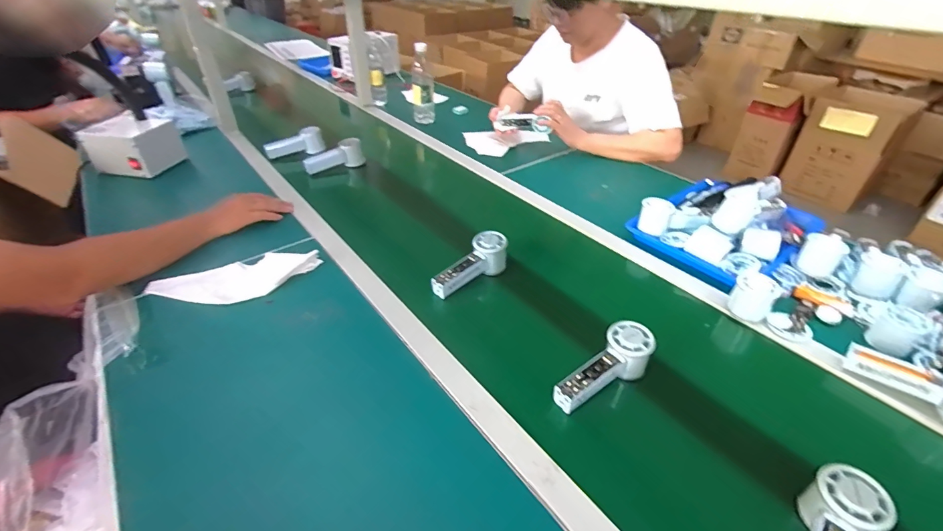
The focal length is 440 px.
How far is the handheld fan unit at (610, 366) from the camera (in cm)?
57.2
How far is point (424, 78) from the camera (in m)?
1.323
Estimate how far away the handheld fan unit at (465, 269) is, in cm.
74.2
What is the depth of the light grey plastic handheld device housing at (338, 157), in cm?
110.1
